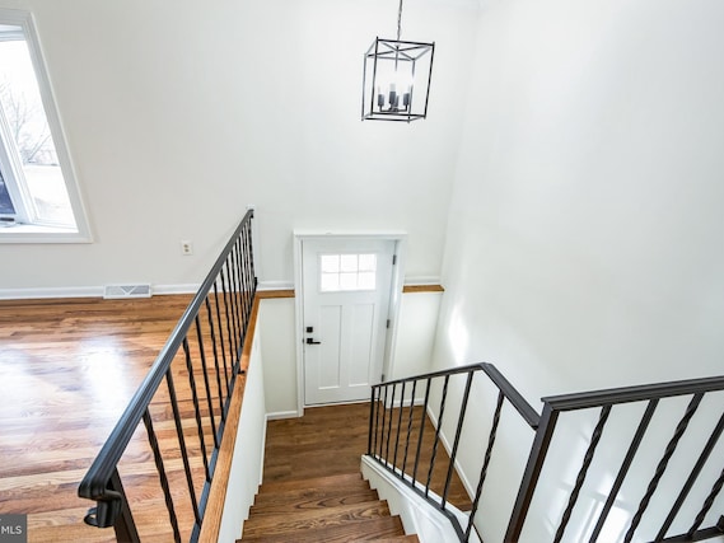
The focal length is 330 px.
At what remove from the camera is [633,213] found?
1604 millimetres

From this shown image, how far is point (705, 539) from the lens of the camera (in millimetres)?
1300

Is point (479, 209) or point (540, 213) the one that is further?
point (479, 209)

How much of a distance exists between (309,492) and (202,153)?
2881 millimetres

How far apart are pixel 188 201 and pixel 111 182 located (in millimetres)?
592

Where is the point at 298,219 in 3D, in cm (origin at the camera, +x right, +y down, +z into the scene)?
(-60, -49, 300)

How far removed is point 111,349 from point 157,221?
115 cm

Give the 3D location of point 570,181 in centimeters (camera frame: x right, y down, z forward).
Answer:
(119, -52, 193)

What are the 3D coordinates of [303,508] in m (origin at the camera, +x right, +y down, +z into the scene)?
(-0.44, 1.75, 2.38)

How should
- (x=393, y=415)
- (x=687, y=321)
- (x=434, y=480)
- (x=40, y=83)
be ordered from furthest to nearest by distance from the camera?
(x=393, y=415)
(x=434, y=480)
(x=40, y=83)
(x=687, y=321)

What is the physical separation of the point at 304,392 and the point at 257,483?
1.08 metres

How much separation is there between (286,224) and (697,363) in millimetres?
2736

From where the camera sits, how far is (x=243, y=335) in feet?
7.87

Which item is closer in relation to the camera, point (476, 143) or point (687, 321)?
point (687, 321)

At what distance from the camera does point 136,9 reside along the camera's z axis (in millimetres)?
2198

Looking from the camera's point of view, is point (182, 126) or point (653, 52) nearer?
point (653, 52)

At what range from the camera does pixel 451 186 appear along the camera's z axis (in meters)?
3.21

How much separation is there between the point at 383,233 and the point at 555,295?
158 centimetres

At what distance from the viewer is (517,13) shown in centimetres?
228

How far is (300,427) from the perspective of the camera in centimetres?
362

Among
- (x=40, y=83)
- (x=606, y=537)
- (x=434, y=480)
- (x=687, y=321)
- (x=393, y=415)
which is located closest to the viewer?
(x=687, y=321)

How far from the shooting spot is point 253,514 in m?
2.28

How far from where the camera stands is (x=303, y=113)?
2.69 meters
